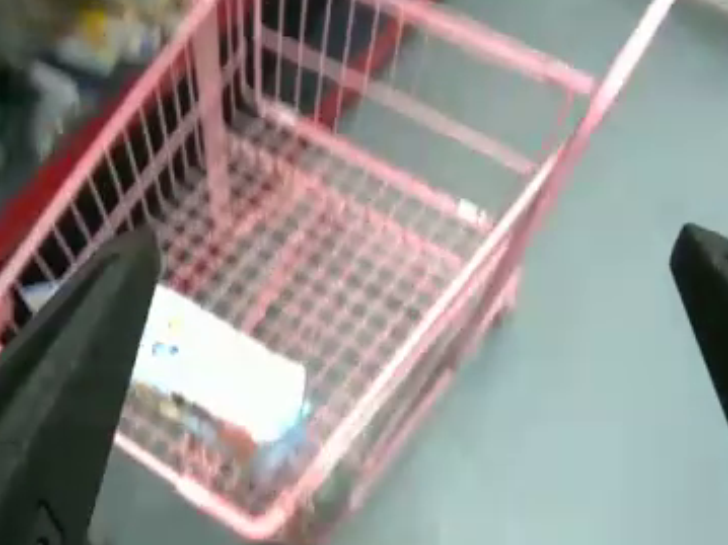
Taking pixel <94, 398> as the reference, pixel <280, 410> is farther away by 0.43 m.
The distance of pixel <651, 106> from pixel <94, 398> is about 1.50 m.
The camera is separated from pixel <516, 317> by 1.22 m.
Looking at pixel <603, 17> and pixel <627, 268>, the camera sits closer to pixel <627, 268>.
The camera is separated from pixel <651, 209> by 1.32 m.
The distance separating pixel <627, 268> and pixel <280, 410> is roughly 0.94 m.
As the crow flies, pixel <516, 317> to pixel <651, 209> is 0.37 m.
